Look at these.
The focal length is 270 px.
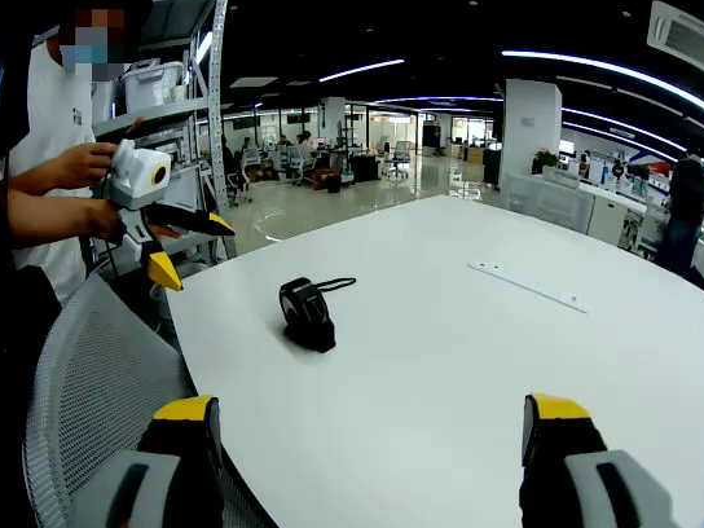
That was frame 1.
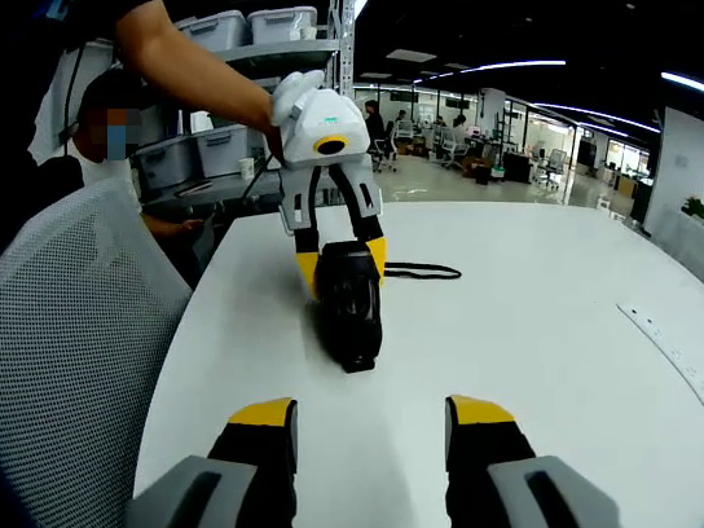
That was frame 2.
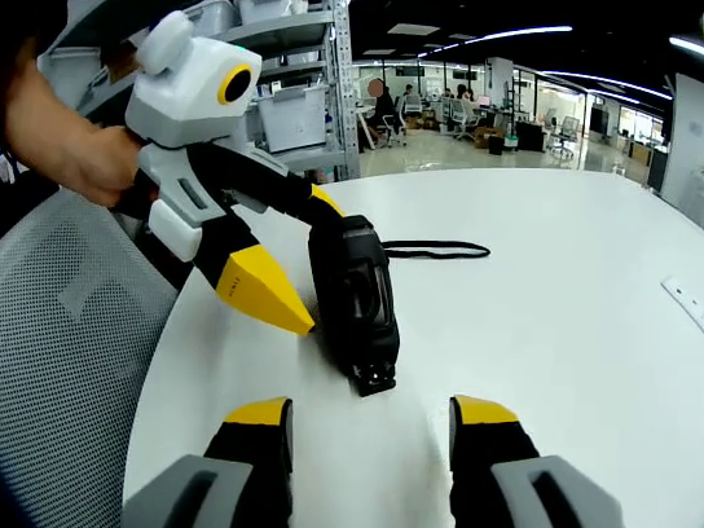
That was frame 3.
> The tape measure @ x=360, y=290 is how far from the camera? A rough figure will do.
15 cm
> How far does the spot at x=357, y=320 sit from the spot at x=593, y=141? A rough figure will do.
692 cm
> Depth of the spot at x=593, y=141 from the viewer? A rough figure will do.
376 cm
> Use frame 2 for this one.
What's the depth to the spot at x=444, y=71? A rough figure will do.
499 cm
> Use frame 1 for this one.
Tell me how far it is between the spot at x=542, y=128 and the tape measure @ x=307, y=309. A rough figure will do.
553 cm
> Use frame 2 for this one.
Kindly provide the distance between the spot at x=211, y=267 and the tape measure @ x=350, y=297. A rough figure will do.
27 cm
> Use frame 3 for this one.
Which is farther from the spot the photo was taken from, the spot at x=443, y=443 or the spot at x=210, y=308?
the spot at x=210, y=308
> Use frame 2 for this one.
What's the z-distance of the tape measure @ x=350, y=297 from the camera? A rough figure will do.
21 cm
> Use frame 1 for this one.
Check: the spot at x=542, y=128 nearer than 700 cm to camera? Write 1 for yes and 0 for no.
1
